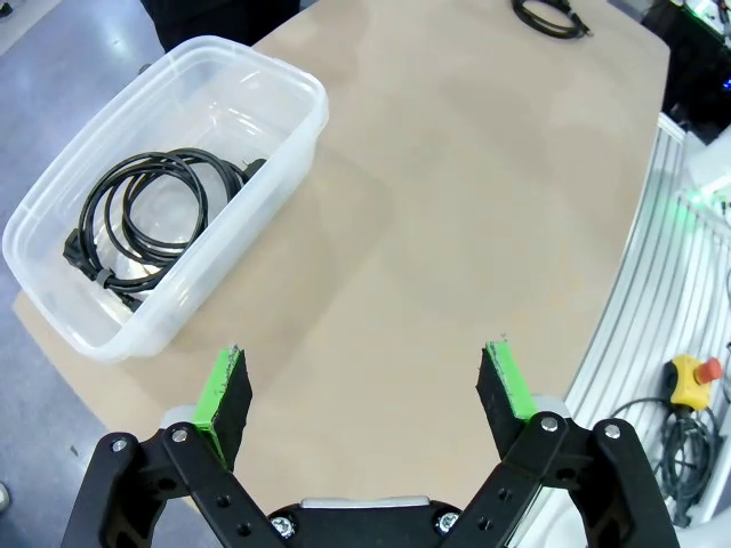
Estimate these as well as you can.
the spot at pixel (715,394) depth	0.560 m.
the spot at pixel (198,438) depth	0.093 m.
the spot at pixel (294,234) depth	0.443 m.
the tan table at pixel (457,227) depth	0.459 m.
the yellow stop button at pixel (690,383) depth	0.503 m.
